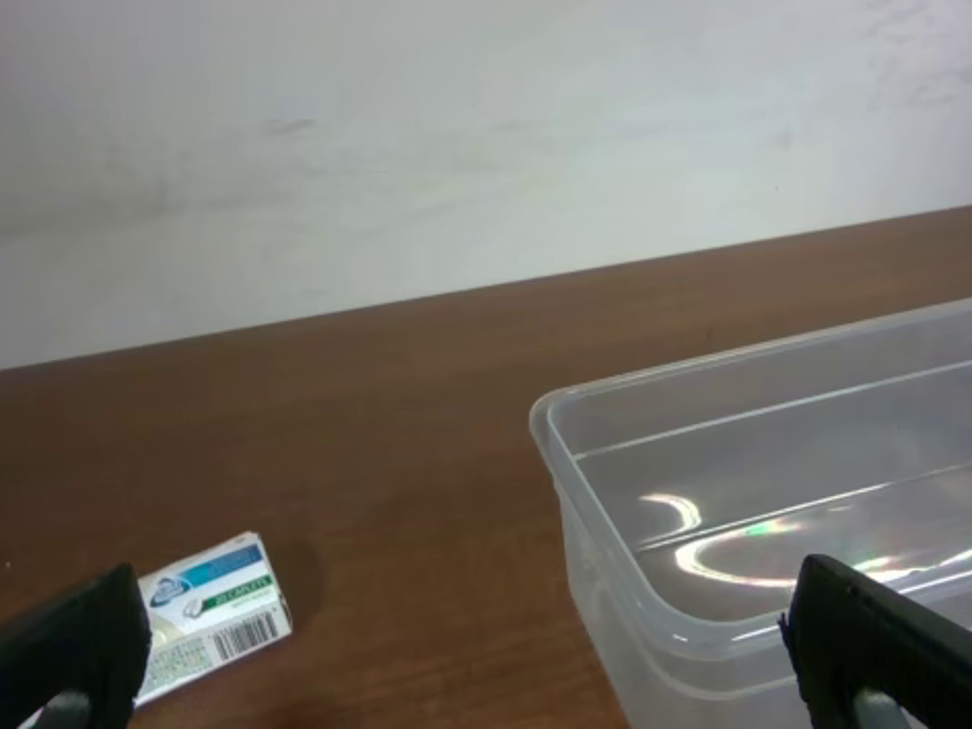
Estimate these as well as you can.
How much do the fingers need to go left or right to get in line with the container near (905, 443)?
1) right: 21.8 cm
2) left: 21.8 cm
1)
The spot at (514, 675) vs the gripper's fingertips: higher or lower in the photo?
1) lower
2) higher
1)
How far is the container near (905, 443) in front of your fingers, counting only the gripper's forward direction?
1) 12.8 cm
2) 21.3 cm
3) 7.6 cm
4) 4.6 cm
2)
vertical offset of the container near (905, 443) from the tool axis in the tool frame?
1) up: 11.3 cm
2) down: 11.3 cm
2)
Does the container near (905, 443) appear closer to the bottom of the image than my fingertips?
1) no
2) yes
1)
